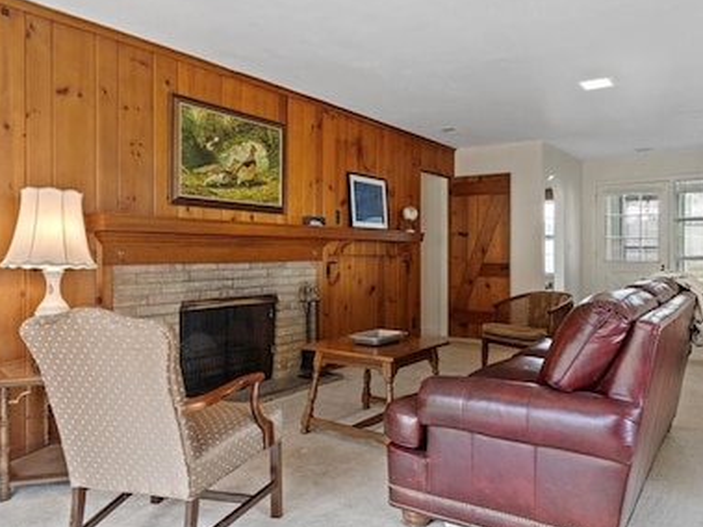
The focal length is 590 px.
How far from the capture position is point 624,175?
299 inches

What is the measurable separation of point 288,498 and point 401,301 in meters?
3.83

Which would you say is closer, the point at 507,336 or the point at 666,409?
the point at 666,409

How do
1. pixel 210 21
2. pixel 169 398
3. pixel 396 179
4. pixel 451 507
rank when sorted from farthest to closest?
pixel 396 179 > pixel 210 21 > pixel 451 507 > pixel 169 398

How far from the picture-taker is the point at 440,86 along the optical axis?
14.8 feet

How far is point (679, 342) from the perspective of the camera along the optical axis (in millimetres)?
2692

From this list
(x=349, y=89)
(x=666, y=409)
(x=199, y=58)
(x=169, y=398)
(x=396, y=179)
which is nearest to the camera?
(x=169, y=398)

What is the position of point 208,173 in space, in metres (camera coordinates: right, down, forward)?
(-0.98, -0.63, 4.12)

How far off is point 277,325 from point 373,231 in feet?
4.45

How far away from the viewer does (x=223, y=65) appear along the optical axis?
4.10m

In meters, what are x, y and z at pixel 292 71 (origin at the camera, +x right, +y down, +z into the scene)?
(-0.42, -1.38, 4.20)

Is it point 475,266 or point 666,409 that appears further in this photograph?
point 475,266

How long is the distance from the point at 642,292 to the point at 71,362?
7.16 feet

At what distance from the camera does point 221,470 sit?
2110mm

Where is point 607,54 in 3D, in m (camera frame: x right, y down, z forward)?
(1.66, -1.35, 3.68)

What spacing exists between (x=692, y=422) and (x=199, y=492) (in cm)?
317

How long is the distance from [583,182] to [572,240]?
37.4 inches

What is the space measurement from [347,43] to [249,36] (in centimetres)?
59

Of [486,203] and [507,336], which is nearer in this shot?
[507,336]

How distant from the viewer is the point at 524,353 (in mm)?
3423

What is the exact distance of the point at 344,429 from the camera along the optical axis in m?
3.38

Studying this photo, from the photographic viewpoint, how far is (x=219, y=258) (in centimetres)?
422

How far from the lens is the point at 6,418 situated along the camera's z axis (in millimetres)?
2670
